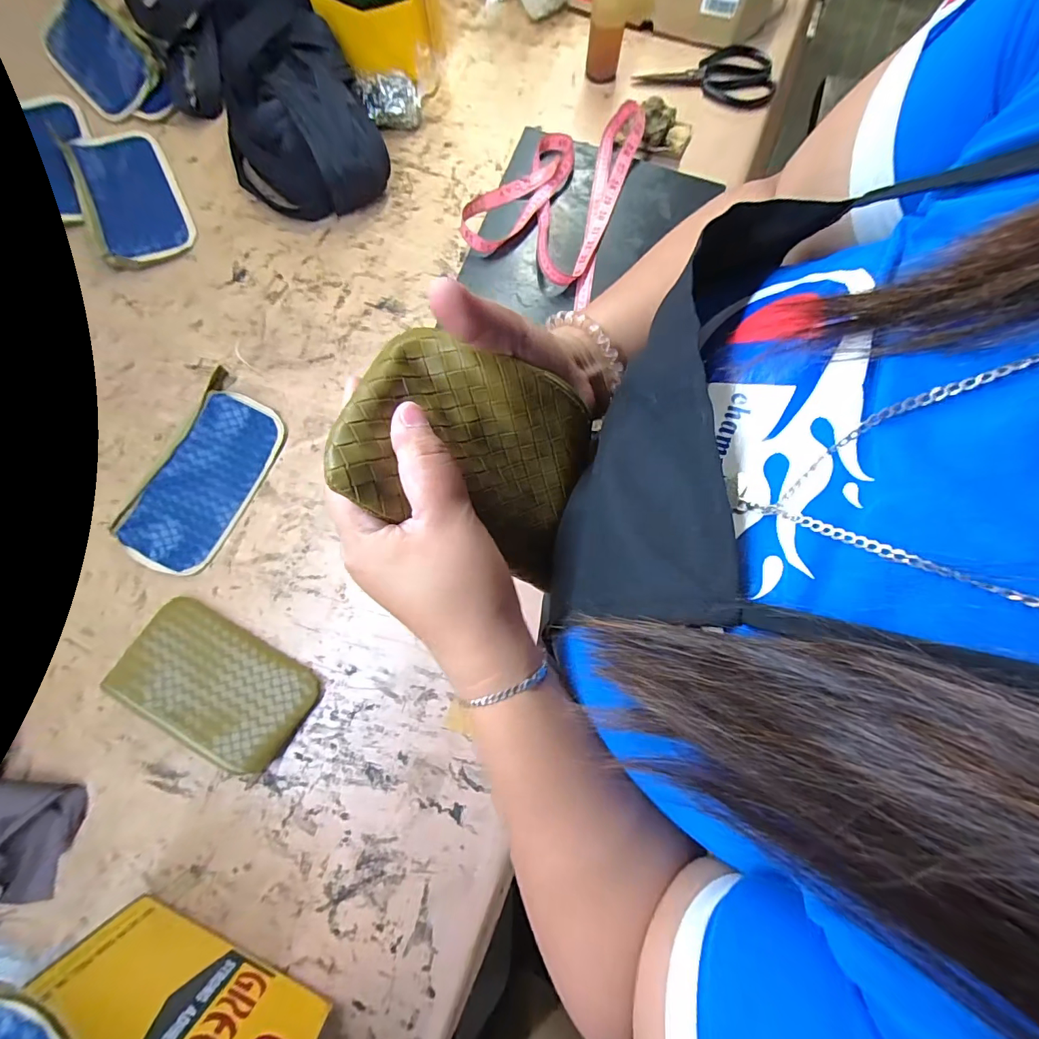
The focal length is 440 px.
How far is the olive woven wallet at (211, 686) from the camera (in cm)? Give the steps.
Opposite edges: (138, 634), (293, 738)
True span ~ 20.4 cm
Span in the image = sqrt((293 - 138)**2 + (738 - 634)**2) = 187 px
Distance = focal length * true span / span in the image = 440 * 20.4 / 187 = 48.0 cm
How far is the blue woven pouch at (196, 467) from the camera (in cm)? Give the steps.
Opposite edges: (256, 401), (145, 566)
True span ~ 24.2 cm
Span in the image = sqrt((256 - 145)**2 + (566 - 401)**2) = 199 px
Distance = focal length * true span / span in the image = 440 * 24.2 / 199 = 53.5 cm
